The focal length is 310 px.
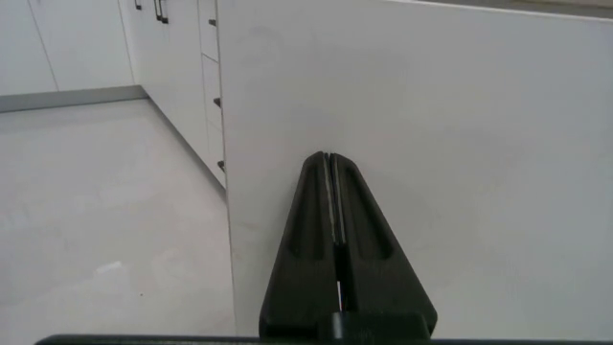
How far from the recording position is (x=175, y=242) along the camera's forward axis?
1072 millimetres

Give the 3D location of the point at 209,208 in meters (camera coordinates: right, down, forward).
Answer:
(-0.388, 0.149, 1.251)

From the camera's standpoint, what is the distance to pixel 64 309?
2.693 ft

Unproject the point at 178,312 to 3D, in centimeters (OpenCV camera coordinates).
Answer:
(-35.0, 38.9, 85.0)

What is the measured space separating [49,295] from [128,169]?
26.55 inches

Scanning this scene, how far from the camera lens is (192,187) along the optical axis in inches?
53.38

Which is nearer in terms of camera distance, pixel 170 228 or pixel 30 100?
pixel 170 228

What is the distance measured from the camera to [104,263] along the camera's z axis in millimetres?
962

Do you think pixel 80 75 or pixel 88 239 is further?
pixel 80 75

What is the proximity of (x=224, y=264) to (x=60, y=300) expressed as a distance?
442 millimetres

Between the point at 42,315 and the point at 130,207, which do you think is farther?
the point at 130,207

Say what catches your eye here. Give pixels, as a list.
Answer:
- door panel (450, 114)

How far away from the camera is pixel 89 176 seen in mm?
1338

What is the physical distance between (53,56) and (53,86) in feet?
0.538

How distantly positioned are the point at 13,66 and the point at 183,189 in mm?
1126

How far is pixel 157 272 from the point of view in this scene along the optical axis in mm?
959

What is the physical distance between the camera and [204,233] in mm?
1126

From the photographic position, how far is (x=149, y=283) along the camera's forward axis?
0.923 meters
